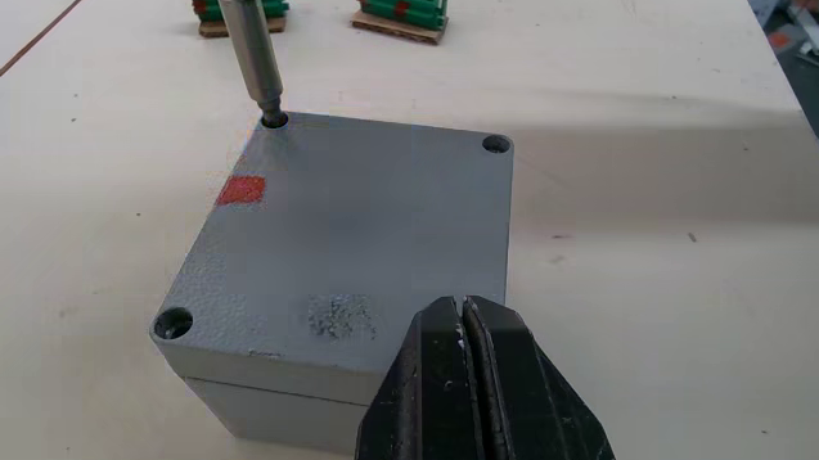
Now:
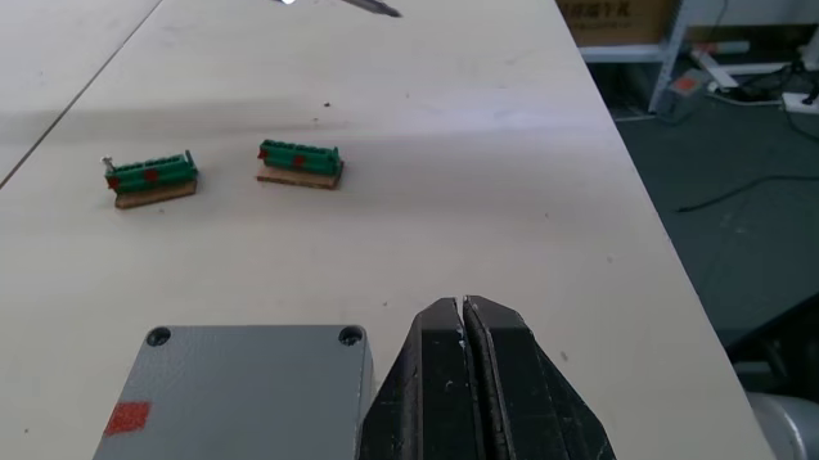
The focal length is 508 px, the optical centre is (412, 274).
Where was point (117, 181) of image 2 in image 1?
[203, 4]
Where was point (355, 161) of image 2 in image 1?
[460, 19]
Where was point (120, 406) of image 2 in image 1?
[233, 179]
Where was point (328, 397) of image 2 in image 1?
[472, 198]
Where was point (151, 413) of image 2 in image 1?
[267, 189]
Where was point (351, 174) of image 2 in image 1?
[456, 31]
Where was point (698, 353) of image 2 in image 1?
out of view
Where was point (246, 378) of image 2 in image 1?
[374, 169]
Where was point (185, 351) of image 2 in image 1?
[303, 137]
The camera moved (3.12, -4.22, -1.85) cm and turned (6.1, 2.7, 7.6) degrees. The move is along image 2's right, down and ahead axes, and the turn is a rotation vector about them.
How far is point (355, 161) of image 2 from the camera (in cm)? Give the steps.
Match in image 1: (460, 19)
Lens distortion: small
Corrected for the turn = (460, 19) rotated by (-6.1, -2.7, -7.6) degrees = (405, 81)
Disparity in y = 81 - 161 = -80 px
Pixels from centre = 81 - 274 = -193 px
Depth = (focal length * move down - pixels from centre * move ahead) / disparity = (508 * (-4.22) - (-193) * (-1.85)) / (-80) = (-2143.76 - 357.05) / (-80) = -2500.81 / (-80) = 31.3 cm
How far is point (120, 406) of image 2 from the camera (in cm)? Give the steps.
Match in image 1: (233, 179)
Lens distortion: small
Corrected for the turn = (233, 179) rotated by (-6.1, -2.7, -7.6) degrees = (200, 259)
Disparity in y = 259 - 406 = -147 px
Pixels from centre = 259 - 274 = -15 px
Depth = (focal length * move down - pixels from centre * move ahead) / disparity = (508 * (-4.22) - (-15) * (-1.85)) / (-147) = (-2143.76 - 27.75) / (-147) = -2171.51 / (-147) = 14.8 cm
